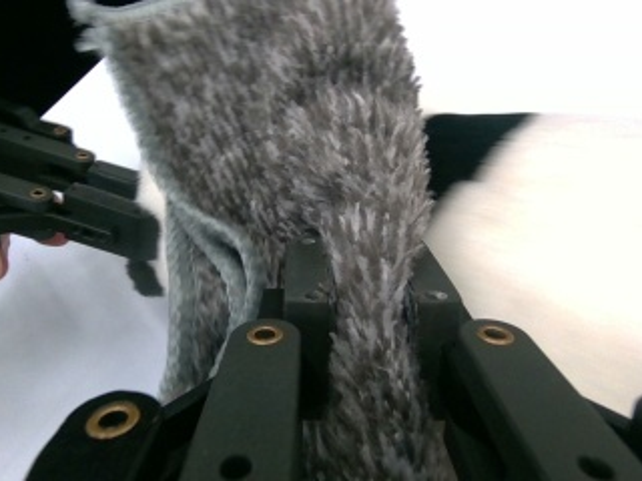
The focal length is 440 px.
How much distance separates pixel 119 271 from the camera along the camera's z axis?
1.007 feet

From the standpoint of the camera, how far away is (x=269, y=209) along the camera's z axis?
11.6cm

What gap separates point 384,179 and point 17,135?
0.207 m

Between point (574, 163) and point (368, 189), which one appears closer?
point (368, 189)

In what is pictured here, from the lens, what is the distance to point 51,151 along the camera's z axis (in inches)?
8.32

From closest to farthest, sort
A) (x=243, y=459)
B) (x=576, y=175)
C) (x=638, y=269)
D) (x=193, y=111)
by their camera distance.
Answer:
(x=243, y=459) → (x=193, y=111) → (x=638, y=269) → (x=576, y=175)

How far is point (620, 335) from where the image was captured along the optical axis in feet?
0.624

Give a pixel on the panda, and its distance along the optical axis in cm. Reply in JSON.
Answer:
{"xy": [596, 231], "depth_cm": 21.3}

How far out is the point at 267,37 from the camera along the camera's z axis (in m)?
0.116

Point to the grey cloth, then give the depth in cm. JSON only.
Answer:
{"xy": [315, 129], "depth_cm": 10.8}

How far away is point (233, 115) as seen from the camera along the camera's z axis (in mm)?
119

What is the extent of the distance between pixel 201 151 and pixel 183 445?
0.261ft

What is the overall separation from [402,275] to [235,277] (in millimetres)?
54

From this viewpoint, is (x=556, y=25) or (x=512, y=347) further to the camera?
(x=556, y=25)

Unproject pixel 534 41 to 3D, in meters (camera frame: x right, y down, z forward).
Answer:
(0.135, -0.126, 0.275)

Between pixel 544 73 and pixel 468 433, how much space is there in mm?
259

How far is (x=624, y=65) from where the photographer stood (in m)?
0.247

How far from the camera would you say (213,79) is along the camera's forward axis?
4.64 inches

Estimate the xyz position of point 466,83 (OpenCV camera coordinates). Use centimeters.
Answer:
(9.3, -10.1, 27.8)
